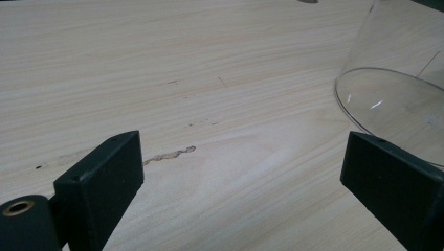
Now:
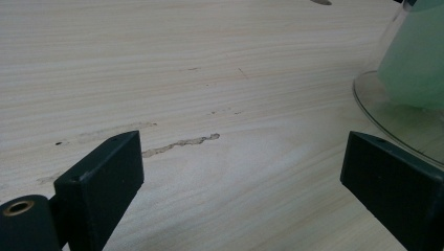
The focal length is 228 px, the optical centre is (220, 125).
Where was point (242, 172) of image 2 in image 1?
[216, 183]
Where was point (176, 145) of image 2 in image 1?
[152, 161]
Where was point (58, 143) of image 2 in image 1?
[38, 167]
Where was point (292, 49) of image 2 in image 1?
[274, 53]
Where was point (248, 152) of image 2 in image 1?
[223, 162]
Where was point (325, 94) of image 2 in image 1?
[305, 97]
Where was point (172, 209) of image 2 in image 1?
[145, 225]
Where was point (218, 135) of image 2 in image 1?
[194, 147]
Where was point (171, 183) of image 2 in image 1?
[145, 199]
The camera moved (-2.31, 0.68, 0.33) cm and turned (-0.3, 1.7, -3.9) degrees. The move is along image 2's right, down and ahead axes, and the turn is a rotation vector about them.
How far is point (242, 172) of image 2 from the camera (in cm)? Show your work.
Match in image 1: (216, 183)
Lens distortion: small
Without the rotation = (216, 183) rotated by (0.3, -1.7, 3.9) degrees = (205, 181)
Shift in x = 205 - 242 = -37 px
Pixels from centre = 205 - 220 = -15 px
Depth = (focal length * move right - pixels from centre * move ahead) / shift = (228 * (-2.31) - (-15) * 0.33) / (-37) = (-526.68 - (-4.95)) / (-37) = -521.73 / (-37) = 14.1 cm
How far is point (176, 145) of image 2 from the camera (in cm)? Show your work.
Match in image 1: (152, 161)
Lens distortion: small
Without the rotation = (152, 161) rotated by (0.3, -1.7, 3.9) degrees = (142, 155)
Shift in x = 142 - 176 = -34 px
Pixels from centre = 142 - 220 = -78 px
Depth = (focal length * move right - pixels from centre * move ahead) / shift = (228 * (-2.31) - (-78) * 0.33) / (-34) = (-526.68 - (-25.74)) / (-34) = -500.94 / (-34) = 14.7 cm
